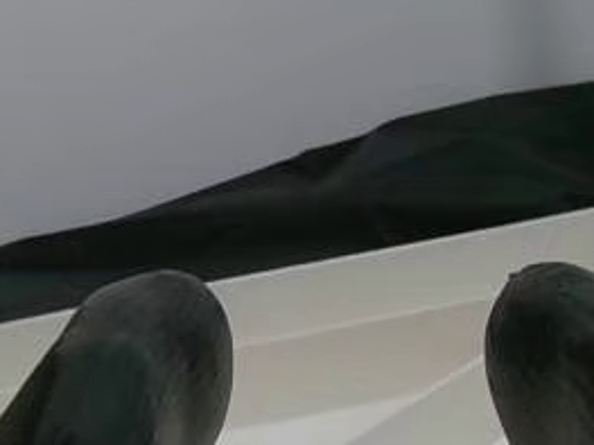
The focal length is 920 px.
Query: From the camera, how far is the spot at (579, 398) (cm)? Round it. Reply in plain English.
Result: The depth is 8 cm.
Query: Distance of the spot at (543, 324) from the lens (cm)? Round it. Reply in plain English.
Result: About 8 cm from the camera.
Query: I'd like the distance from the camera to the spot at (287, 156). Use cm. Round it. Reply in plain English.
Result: 53 cm from the camera.
